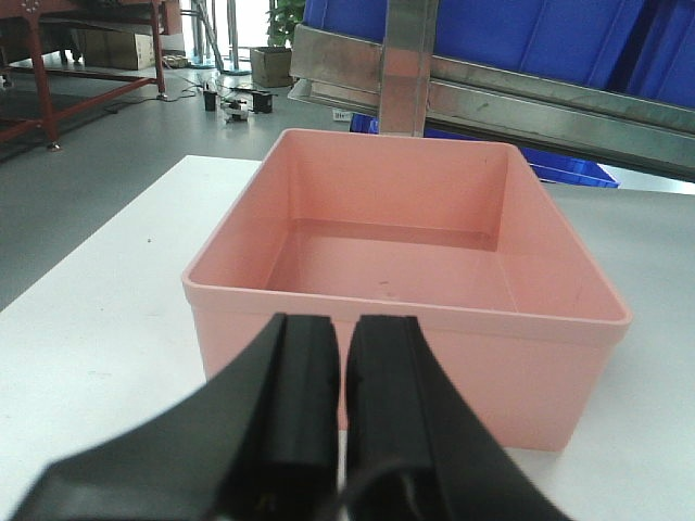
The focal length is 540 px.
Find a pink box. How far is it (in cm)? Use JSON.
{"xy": [442, 232], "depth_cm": 56.0}
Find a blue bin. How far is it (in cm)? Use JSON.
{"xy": [570, 40], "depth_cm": 74.4}
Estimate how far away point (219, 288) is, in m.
0.282
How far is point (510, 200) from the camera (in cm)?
51.2
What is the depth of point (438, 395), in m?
0.084
